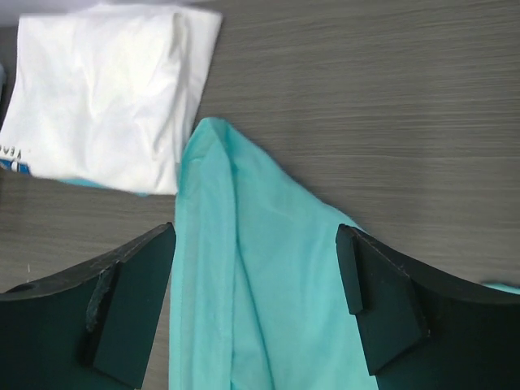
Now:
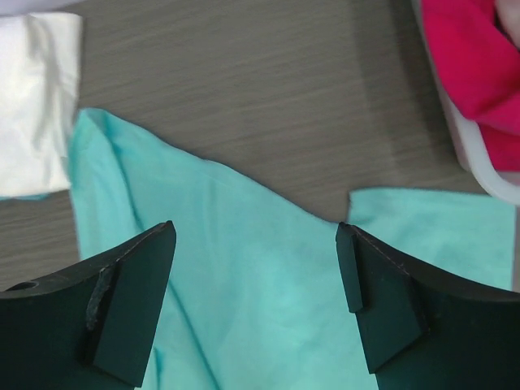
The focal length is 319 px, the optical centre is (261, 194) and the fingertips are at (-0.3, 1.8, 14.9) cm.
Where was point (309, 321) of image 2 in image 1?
out of view
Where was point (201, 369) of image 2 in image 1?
out of view
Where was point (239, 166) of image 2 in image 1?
[360, 219]
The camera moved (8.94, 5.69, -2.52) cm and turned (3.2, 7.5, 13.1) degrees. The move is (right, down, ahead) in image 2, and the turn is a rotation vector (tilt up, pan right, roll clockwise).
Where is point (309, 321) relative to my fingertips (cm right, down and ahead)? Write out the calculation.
In image 1: out of view, so can't triangulate
Depth ≈ 33.8 cm
Right of the camera = (x - centre x) × depth / focal length = (309 - 261) × 33.8 / 319 = 5.1 cm
Down from the camera = (y - centre y) × depth / focal length = (321 - 194) × 33.8 / 319 = 13.5 cm
From the fingertips = (right, down, depth) - fingertips = (5.1, 13.5, 33.8) - (-0.3, 1.8, 14.9) = (5.4, 11.7, 18.9) cm
Would the fingertips close on that exact spot? no
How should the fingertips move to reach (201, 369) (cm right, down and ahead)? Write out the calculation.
In image 1: out of view, so can't triangulate
Depth ≈ 34.3 cm
Right of the camera ≈ -6.5 cm
Down from the camera ≈ 19.0 cm
From the fingertips = (right, down, depth) - fingertips = (-6.5, 19.0, 34.3) - (-0.3, 1.8, 14.9) = (-6.2, 17.2, 19.4) cm
Would the fingertips close on that exact spot? no
